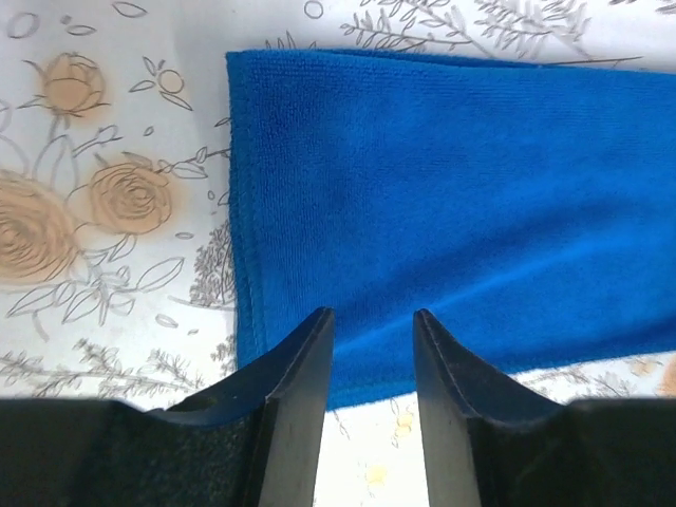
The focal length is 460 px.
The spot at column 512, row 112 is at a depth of 175 mm.
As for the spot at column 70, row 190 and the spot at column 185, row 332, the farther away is the spot at column 185, row 332.
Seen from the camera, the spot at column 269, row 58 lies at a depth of 151 mm.
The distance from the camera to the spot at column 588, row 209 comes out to 199 mm.
